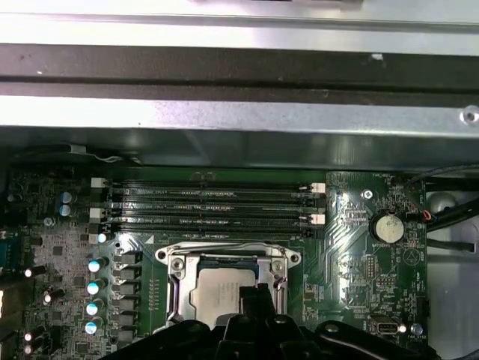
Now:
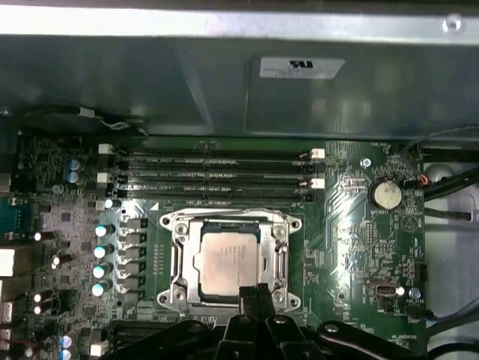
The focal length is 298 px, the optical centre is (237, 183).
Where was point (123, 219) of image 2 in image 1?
[117, 253]
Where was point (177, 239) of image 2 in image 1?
[172, 274]
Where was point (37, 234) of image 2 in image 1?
[28, 270]
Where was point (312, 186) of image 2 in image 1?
[312, 221]
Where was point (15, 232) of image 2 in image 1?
[5, 267]
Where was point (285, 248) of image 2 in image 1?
[284, 284]
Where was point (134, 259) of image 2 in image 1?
[128, 294]
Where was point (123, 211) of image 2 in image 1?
[117, 244]
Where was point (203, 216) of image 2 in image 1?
[200, 250]
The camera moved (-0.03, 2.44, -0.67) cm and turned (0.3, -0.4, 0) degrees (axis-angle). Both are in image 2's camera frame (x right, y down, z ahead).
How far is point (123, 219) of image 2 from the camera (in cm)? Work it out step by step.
In image 1: (117, 253)
Lens distortion: small
Without the rotation = (117, 253) rotated by (-0.3, 0.4, 0) degrees = (119, 254)
Disparity in y = 254 - 219 = 35 px
Pixels from centre = 254 - 183 = 71 px
Depth = (focal length * move down - pixels from centre * move ahead) / disparity = (298 * 2.44 - 71 * (-0.67)) / 35 = (727.12 - (-47.57)) / 35 = 774.69 / 35 = 22.1 cm
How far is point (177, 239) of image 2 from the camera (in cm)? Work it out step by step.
In image 1: (172, 274)
Lens distortion: small
Without the rotation = (172, 274) rotated by (-0.3, 0.4, 0) degrees = (174, 276)
Disparity in y = 276 - 239 = 37 px
Pixels from centre = 276 - 183 = 93 px
Depth = (focal length * move down - pixels from centre * move ahead) / disparity = (298 * 2.44 - 93 * (-0.67)) / 37 = (727.12 - (-62.31)) / 37 = 789.43 / 37 = 21.3 cm
